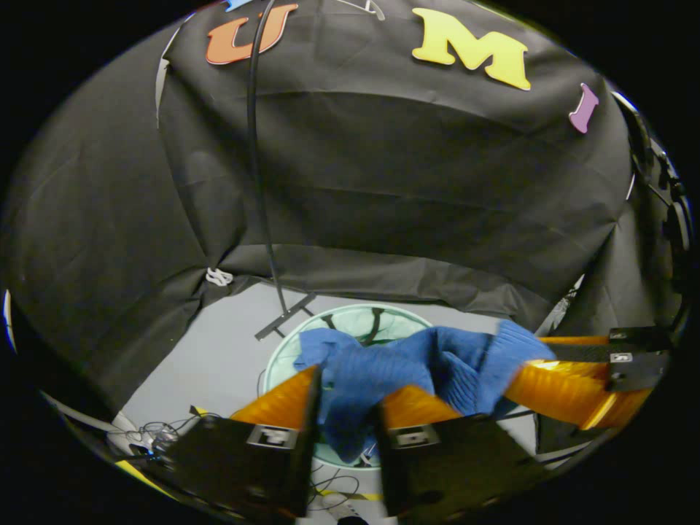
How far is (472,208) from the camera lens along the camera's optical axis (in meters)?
0.598

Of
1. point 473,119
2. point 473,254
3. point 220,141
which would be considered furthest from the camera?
point 473,254

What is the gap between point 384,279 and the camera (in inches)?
32.06

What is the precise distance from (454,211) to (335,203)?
34.6 centimetres

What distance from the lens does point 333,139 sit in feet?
1.681

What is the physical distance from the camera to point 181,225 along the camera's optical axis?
67.0 cm

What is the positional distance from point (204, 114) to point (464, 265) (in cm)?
104.2

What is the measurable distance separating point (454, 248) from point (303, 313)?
578 millimetres

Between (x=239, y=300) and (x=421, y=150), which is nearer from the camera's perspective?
(x=421, y=150)

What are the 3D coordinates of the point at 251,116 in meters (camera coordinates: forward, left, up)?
(0.344, 0.191, 0.329)

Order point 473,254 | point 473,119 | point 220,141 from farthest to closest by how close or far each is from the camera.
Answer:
point 473,254 > point 220,141 > point 473,119

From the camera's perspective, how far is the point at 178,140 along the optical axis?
1.685 ft

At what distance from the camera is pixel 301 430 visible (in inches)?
2.92

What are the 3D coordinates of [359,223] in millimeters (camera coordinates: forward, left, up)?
(690, -27, 133)

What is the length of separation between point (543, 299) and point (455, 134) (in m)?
0.902

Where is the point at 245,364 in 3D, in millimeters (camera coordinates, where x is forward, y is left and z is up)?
(619, 331, -366)

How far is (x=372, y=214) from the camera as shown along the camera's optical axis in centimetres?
66.1

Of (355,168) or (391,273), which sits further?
(391,273)

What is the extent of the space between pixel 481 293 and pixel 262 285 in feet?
2.990

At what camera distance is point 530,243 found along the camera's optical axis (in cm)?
64.9

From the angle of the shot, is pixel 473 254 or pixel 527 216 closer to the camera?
pixel 527 216

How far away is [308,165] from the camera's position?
0.570 m

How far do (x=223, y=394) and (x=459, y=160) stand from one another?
1.009 meters
